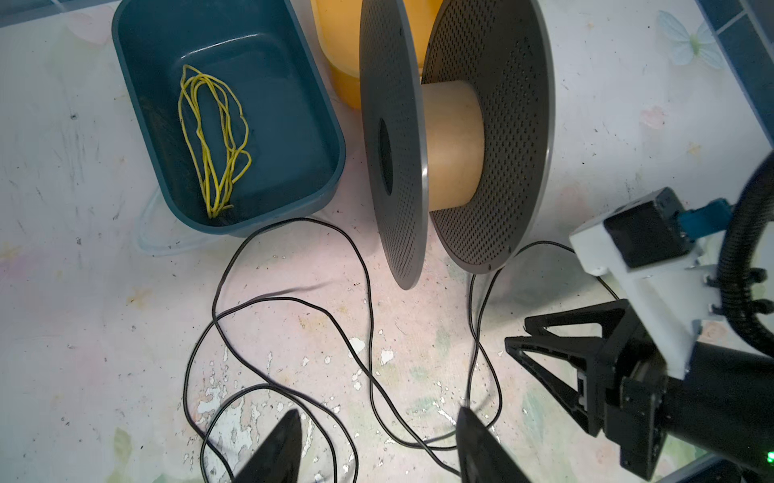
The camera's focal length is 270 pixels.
With the gripper fixed, is moving the dark blue bin located at x=240, y=39 to the right what it would take to align them?
yep

To reach the spool located at x=458, y=133, does the dark blue bin located at x=240, y=39 need to go left or right, judging by the image?
right

Relative to the dark blue bin located at x=240, y=39, is the spool located at x=458, y=133 farther from or closer to the camera?
closer

Toward the dark blue bin located at x=240, y=39, does the spool located at x=458, y=133 need to move up or down in the image?
up

